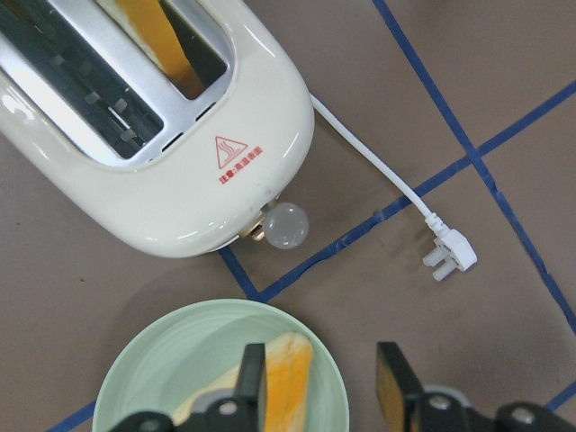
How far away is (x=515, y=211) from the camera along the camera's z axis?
38.6cm

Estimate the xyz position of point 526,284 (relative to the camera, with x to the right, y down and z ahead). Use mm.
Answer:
(218, 63, 384)

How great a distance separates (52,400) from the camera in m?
0.331

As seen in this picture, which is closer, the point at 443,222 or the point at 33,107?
the point at 33,107

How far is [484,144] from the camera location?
385mm

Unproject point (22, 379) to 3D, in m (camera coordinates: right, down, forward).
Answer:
(-0.211, 0.129, 0.329)

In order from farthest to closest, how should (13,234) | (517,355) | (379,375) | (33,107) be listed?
(517,355), (13,234), (33,107), (379,375)

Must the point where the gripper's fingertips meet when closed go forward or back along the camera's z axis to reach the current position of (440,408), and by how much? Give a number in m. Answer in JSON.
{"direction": "back", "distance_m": 0.052}

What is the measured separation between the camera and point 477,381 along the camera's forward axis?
37.5 cm

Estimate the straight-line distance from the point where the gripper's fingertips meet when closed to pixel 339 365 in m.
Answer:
0.215

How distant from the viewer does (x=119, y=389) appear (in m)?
0.323

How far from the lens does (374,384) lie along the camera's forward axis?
0.363 m

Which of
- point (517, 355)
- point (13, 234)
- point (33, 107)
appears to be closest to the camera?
point (33, 107)

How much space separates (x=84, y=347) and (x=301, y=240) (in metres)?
0.227

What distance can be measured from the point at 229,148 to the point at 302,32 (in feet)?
0.709

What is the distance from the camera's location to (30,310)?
332 millimetres

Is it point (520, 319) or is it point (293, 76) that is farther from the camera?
point (520, 319)

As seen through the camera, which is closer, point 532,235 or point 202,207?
point 202,207

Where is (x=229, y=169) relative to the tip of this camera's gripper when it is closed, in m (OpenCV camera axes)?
(-0.041, -0.080, 0.039)

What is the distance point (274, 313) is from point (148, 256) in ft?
0.373

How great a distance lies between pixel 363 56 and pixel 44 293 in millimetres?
335

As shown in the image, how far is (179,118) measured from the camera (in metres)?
0.199

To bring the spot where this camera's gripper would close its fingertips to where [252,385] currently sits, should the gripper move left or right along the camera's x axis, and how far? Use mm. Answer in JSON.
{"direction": "left", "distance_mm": 23}

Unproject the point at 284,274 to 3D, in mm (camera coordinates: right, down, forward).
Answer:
(-4, 50, 358)

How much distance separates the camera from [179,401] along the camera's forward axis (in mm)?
337

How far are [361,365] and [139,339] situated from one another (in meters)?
0.185

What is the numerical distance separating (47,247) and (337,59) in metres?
0.291
